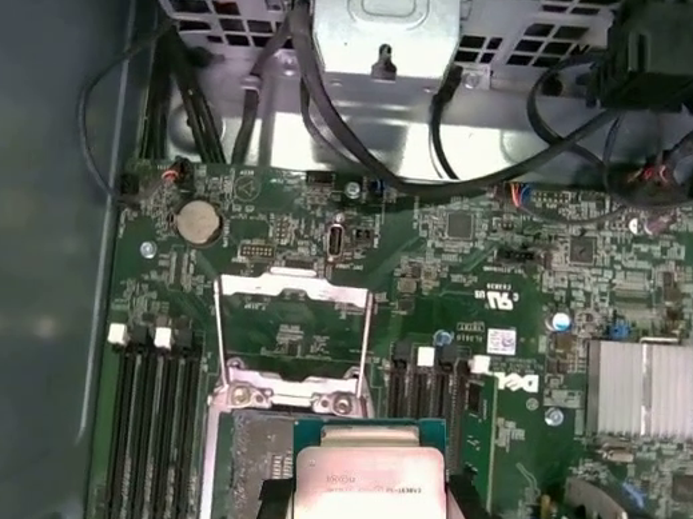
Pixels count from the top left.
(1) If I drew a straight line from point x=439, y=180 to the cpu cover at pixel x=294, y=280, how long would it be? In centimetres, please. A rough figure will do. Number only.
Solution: 9
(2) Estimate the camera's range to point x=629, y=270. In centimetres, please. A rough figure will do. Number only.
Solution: 25
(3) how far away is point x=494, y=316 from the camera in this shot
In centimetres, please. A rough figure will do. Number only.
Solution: 25
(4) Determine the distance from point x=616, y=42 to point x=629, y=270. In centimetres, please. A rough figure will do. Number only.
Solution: 11
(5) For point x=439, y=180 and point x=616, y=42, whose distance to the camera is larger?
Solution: point x=439, y=180
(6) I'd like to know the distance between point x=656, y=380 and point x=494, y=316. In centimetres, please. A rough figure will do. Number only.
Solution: 8
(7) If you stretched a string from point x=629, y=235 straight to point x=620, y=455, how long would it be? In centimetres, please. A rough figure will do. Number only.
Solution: 10
